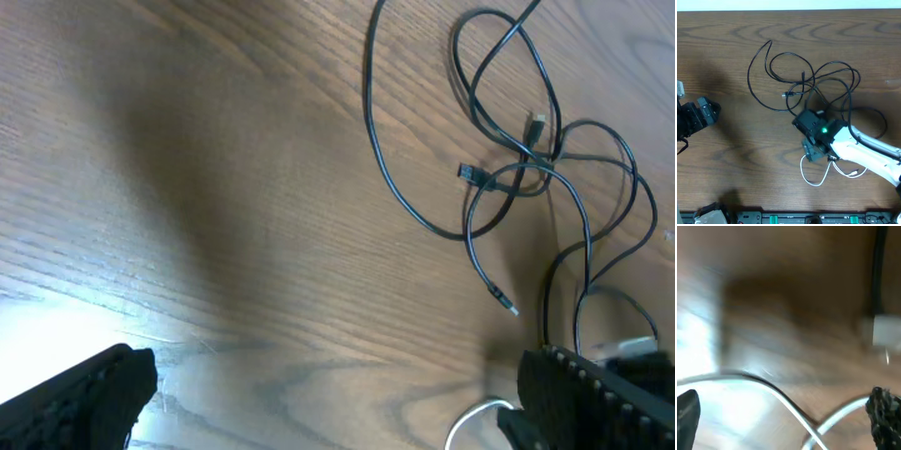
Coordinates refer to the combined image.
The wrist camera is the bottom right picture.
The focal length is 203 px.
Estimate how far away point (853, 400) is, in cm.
12.6
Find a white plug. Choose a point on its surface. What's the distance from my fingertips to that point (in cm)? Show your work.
Where the fingertips would meet: at (779, 411), depth ≈ 9.5 cm
White plug: at (884, 332), depth ≈ 11.3 cm
Forward = object depth - fingertip depth = 11.3 - 9.5 = 1.8 cm
Right of the fingertips ≈ 5.9 cm
Down from the fingertips ≈ -3.7 cm
Total distance = √(forward² + right² + down²) = √(1.8² + 5.9² + (-3.7)²) = 7.2 cm
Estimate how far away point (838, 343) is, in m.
0.11
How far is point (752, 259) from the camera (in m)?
0.10
